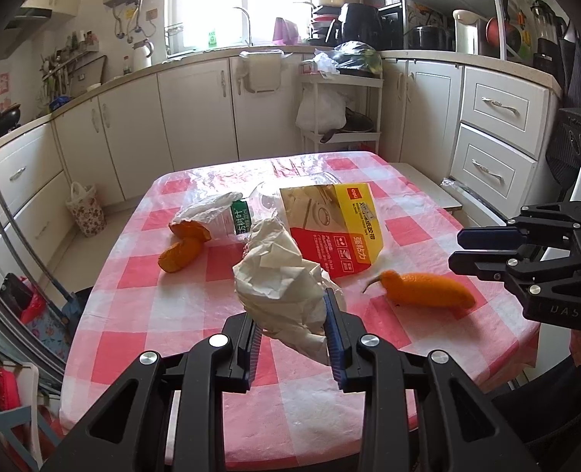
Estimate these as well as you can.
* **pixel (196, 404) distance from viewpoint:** 4.8 centimetres
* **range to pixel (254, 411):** 12.5 centimetres
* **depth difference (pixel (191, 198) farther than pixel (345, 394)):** 23.5 centimetres
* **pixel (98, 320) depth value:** 17.0 centimetres
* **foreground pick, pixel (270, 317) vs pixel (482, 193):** pixel (270, 317)
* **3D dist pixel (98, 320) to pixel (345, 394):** 23.8 centimetres
